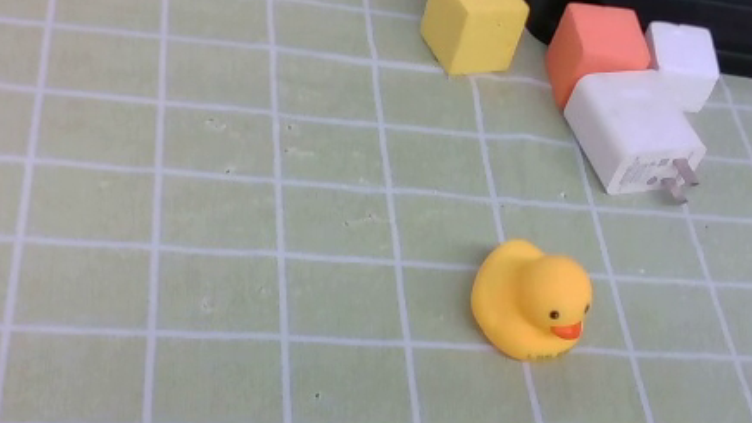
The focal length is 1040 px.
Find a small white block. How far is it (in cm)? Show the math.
Pixel: (683, 57)
Endpoints: (676, 24), (696, 110)
Apparent span = sqrt((696 - 676)**2 + (110 - 24)**2) = 88 px
Real span ~ 4.4 cm
Distance = focal length * real span / apparent span = 1040 * 4.4 / 88 = 52.0 cm
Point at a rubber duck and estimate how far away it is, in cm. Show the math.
Pixel: (532, 297)
Endpoints: (509, 356), (548, 254)
Apparent span = sqrt((548 - 509)**2 + (356 - 254)**2) = 109 px
Real span ~ 4.3 cm
Distance = focal length * real span / apparent span = 1040 * 4.3 / 109 = 41.0 cm
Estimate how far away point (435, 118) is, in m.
0.49
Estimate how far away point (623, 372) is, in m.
0.43
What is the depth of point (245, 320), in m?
0.40
